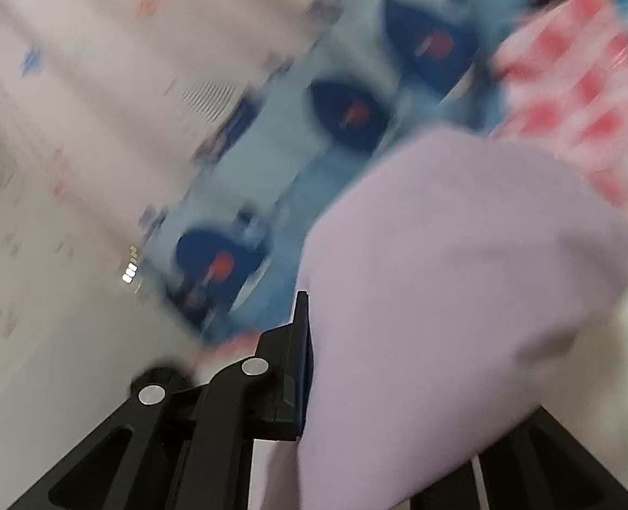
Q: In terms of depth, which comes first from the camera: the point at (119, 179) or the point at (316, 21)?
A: point at (316, 21)
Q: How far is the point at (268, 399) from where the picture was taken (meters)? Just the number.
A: 0.072
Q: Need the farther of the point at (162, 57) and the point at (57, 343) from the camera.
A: point at (57, 343)
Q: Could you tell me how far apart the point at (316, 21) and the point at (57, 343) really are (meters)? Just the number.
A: 1.339
